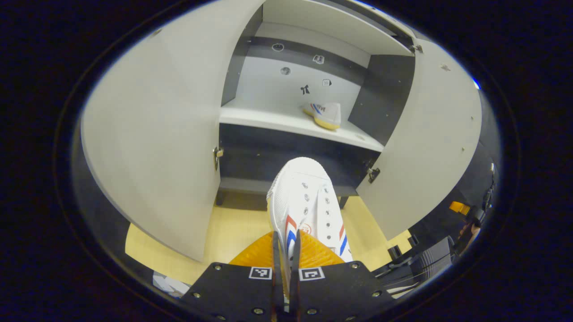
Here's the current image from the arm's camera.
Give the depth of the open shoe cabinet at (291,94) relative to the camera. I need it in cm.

39.0 centimetres

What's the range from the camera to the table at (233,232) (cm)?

26.9 centimetres

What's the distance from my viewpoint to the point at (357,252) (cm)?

26.6 centimetres

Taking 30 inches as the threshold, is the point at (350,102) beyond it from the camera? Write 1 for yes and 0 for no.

0

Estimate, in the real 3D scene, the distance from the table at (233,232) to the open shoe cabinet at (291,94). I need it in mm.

454 millimetres

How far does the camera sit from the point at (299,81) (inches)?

14.4 inches

